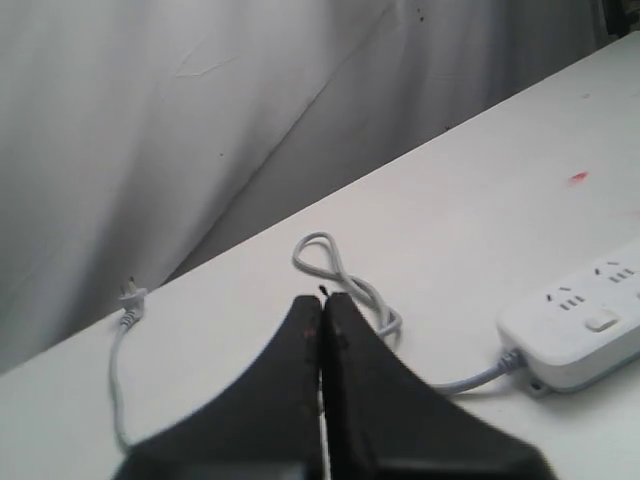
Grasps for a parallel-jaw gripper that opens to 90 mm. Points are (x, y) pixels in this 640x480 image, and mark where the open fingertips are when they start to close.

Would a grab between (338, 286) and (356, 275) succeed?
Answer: Yes

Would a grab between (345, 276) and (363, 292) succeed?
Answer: No

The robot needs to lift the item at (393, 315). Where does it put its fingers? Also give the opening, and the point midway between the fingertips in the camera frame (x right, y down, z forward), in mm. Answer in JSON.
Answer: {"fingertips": [[333, 285], [357, 272]], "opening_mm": 30, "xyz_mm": [30, 66, 534]}

